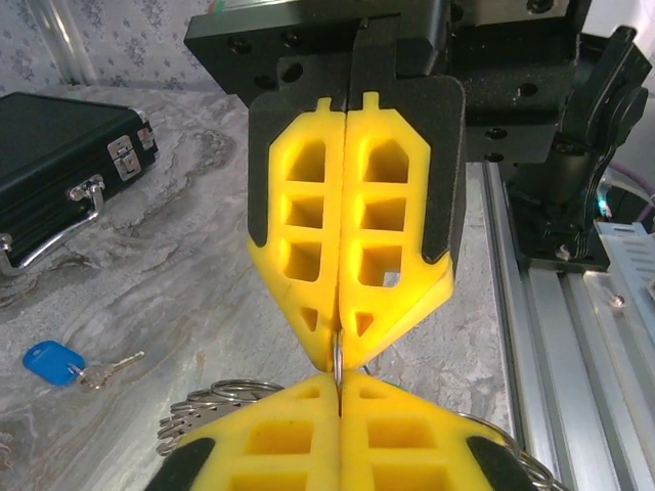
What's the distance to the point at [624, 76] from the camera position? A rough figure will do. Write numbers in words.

Twenty-eight centimetres.

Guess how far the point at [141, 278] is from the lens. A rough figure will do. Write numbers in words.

Thirty-three centimetres.

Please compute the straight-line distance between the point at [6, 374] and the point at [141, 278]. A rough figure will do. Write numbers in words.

Eleven centimetres.

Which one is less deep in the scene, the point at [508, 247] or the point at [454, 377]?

The point at [454, 377].

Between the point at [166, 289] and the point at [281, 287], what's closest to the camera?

The point at [281, 287].

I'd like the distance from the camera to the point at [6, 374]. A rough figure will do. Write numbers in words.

Twenty-six centimetres.

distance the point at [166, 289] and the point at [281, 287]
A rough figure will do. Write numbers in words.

Twenty-five centimetres.

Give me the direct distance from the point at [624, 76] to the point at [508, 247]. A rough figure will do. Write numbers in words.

Fifteen centimetres.

